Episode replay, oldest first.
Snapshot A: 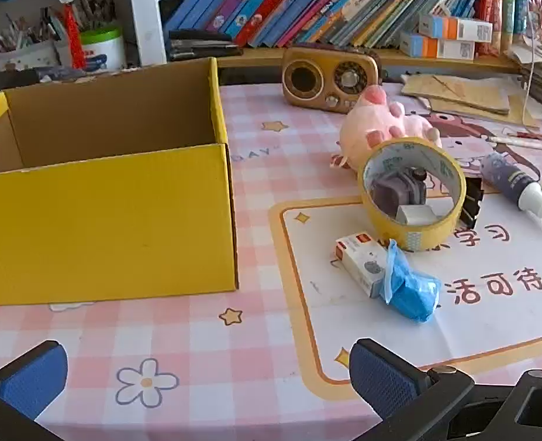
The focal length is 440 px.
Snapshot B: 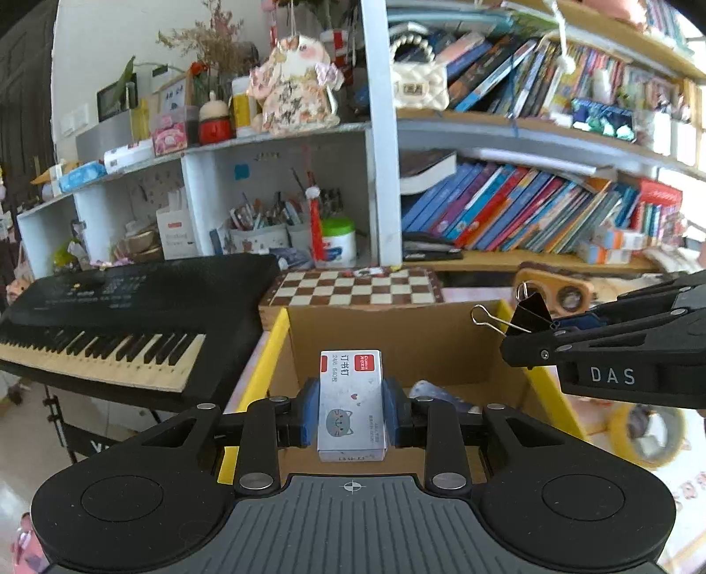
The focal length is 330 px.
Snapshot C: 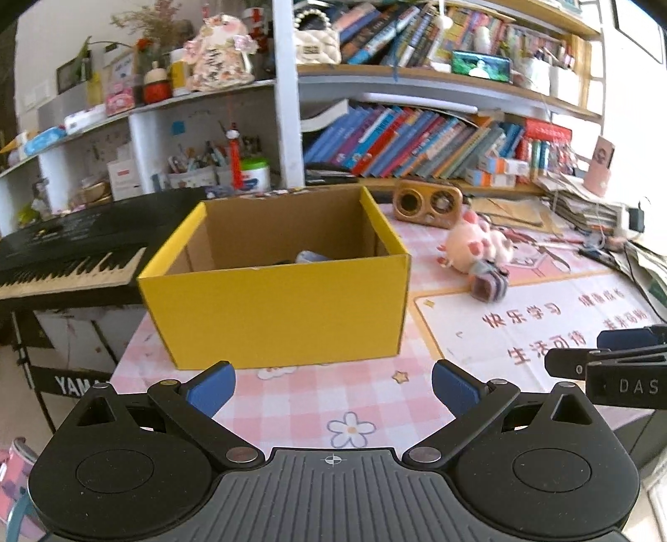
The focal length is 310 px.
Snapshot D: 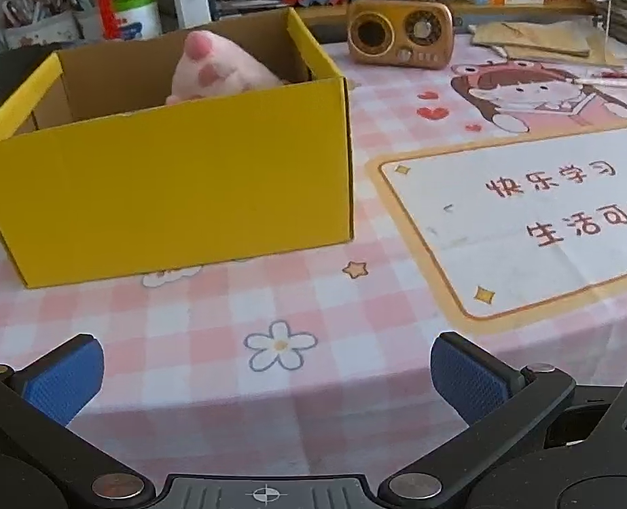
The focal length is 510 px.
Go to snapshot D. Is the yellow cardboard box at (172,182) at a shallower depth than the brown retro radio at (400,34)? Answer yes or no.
Yes
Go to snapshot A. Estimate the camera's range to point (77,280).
296 millimeters
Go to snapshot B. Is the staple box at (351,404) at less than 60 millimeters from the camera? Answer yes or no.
No
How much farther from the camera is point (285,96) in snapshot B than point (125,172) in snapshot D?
177 millimeters
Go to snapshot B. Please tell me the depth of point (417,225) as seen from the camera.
656 millimeters
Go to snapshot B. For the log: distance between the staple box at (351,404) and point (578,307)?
466 millimeters
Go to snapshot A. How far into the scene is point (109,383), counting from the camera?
250 millimeters
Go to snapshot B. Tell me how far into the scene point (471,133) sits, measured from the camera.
656 millimeters
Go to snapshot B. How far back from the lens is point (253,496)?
55 millimeters
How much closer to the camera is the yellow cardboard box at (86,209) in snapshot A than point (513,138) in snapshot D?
192 millimeters
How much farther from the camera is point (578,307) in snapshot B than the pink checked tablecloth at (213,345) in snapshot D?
151 millimeters
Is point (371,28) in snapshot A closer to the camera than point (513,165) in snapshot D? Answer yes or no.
No
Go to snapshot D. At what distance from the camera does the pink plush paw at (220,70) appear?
371 millimeters
